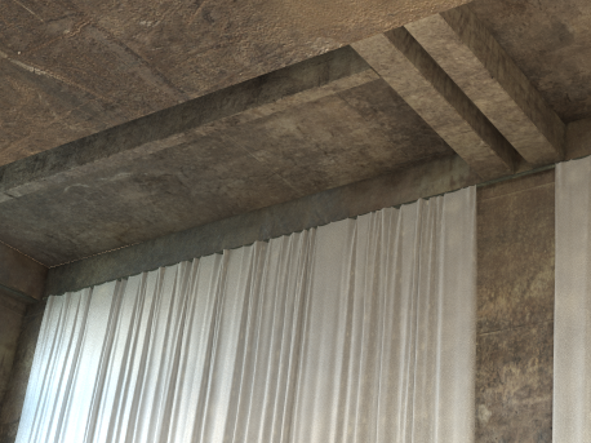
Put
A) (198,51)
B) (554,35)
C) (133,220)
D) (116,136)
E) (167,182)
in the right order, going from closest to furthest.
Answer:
(198,51) < (554,35) < (116,136) < (167,182) < (133,220)

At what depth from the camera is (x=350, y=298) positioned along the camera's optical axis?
1444 centimetres

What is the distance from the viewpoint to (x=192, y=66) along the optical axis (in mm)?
4457

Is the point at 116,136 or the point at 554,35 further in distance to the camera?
the point at 116,136

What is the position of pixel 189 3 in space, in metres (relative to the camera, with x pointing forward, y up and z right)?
(4.14, 0.77, -0.37)

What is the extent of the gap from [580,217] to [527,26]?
227 cm

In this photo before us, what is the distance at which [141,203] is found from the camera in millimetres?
16794

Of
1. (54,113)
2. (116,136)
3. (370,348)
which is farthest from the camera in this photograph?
(116,136)

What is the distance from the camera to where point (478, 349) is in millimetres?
13064

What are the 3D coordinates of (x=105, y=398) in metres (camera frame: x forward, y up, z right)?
(16.42, -2.51, -2.67)

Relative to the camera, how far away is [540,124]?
1316cm

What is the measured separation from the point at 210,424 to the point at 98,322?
3.22 metres

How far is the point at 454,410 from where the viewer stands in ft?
41.6

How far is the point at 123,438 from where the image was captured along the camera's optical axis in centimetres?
1577

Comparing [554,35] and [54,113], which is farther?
[554,35]

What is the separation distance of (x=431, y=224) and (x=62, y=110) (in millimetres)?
9726

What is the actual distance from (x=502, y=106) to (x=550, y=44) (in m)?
0.87

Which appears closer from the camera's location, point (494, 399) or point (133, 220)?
point (494, 399)

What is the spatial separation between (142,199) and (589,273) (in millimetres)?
6994

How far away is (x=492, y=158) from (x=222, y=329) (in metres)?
4.49

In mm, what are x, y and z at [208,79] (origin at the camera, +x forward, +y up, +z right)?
(4517, 549, -331)

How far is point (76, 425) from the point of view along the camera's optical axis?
650 inches

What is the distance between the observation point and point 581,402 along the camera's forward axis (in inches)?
461
